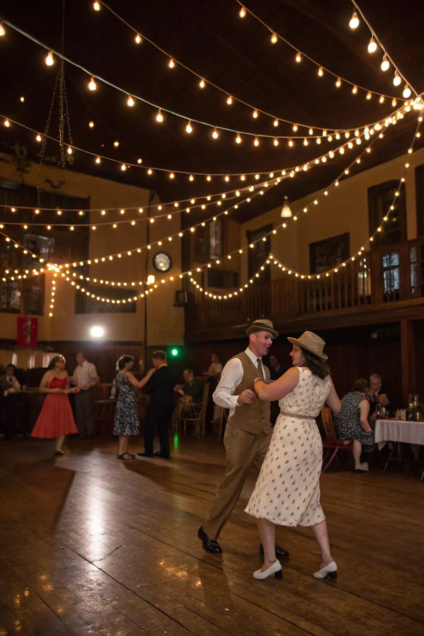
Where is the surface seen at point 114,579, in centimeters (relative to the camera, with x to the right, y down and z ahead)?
(-58, 155, 329)

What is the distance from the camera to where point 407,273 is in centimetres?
865

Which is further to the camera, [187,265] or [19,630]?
[187,265]

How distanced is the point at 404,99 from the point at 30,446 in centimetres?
852

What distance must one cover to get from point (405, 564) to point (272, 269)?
1066 cm

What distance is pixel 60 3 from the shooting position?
9078 millimetres

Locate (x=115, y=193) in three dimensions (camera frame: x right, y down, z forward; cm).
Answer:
(-247, -318, 1416)

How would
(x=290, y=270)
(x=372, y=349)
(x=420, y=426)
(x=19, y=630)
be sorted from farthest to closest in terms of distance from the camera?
(x=290, y=270)
(x=372, y=349)
(x=420, y=426)
(x=19, y=630)

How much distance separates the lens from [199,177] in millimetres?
13578

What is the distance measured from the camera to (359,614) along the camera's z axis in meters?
2.80

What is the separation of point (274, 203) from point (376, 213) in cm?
318

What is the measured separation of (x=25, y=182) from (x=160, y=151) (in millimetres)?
3171

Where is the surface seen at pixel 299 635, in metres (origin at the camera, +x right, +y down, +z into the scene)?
(0.40, 1.46, 2.54)

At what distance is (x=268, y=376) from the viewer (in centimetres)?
390

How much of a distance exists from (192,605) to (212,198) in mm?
11363

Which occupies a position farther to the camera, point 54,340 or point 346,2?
point 54,340

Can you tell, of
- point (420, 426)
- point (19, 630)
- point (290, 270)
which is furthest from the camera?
point (290, 270)

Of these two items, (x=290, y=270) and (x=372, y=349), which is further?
(x=290, y=270)

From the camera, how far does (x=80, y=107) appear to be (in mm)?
11477

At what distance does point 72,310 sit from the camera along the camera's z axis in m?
13.2

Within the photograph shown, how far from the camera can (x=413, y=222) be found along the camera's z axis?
1041 centimetres

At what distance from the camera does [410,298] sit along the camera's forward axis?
864 centimetres

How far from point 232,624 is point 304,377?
1335 mm
